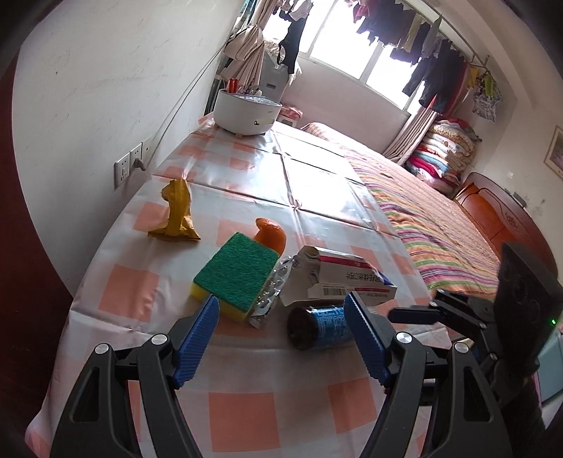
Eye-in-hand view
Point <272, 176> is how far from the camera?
The distance between the lens and point <272, 176> is 0.444 meters.
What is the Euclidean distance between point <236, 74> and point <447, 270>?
Point <447, 270> lies at a distance from point <236, 74> of about 1.713 meters.
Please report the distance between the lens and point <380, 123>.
Judging by eye, point <380, 123> is 2.355 meters from the camera.
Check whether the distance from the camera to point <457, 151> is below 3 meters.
Yes
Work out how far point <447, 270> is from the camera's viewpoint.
Looking through the camera, point <447, 270> is about 0.470 meters away.
